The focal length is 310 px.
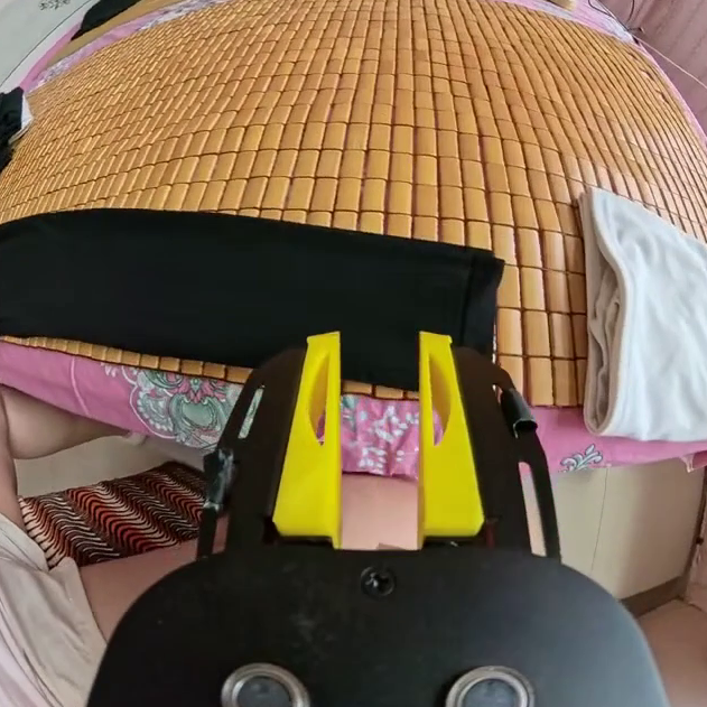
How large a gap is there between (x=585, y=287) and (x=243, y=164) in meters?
0.358

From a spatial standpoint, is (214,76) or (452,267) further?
(214,76)

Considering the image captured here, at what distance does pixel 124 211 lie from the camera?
0.880 feet

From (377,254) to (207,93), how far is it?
1.227 ft

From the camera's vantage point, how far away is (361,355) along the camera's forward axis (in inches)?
9.19

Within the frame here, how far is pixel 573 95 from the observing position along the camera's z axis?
28.0 centimetres

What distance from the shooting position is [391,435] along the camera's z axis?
23.5 cm

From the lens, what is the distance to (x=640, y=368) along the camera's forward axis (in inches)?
7.45

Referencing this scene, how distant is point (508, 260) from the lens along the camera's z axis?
24.0cm

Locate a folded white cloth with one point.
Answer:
(681,325)

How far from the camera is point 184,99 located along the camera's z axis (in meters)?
0.330

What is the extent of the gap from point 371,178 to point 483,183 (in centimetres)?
10.9

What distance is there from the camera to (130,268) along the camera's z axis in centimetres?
25.6

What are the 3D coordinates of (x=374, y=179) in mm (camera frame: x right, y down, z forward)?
(18, -162, 265)

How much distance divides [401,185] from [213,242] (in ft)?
0.586

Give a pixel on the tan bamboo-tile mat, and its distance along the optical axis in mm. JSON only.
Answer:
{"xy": [379, 101], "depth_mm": 287}

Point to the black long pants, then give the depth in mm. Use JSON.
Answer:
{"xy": [211, 286], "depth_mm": 246}

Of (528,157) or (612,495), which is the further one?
(612,495)

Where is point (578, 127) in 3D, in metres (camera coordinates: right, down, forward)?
(0.283, -0.288, 0.267)
